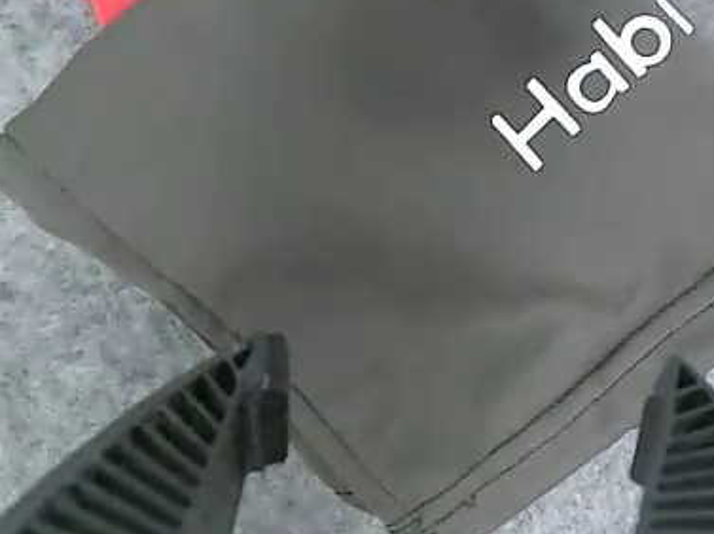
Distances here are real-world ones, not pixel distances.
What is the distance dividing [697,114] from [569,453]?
0.096 m

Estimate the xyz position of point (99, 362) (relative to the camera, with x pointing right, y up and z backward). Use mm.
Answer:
(-81, -30, -269)

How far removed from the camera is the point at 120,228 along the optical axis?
0.194m

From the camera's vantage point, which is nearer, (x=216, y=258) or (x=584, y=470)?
(x=216, y=258)

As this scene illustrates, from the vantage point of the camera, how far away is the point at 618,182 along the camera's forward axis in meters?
0.225

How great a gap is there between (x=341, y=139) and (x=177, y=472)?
12.2 cm

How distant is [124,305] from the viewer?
26.9cm

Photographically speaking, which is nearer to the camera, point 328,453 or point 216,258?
point 216,258

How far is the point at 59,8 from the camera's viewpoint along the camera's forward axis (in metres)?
0.263

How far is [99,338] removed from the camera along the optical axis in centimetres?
26.9

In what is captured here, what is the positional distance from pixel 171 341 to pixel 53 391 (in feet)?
0.126

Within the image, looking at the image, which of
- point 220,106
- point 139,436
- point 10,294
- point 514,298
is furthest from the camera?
point 10,294

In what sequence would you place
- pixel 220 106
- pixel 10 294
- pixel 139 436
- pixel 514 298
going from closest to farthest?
pixel 139 436
pixel 220 106
pixel 514 298
pixel 10 294

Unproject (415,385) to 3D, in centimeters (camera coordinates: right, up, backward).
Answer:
(1.5, -3.1, -22.7)

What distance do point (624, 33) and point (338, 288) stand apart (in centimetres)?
9.9

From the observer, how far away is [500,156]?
221 mm

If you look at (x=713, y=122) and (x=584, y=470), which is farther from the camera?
(x=584, y=470)

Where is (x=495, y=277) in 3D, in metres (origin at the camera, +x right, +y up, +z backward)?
(0.036, -0.003, -0.225)

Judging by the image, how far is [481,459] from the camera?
0.762 feet

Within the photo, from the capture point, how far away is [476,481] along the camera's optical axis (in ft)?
0.763

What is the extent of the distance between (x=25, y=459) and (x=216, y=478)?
18.6cm

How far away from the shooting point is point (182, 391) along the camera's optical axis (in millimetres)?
113

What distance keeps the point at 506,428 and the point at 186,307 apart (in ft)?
0.300
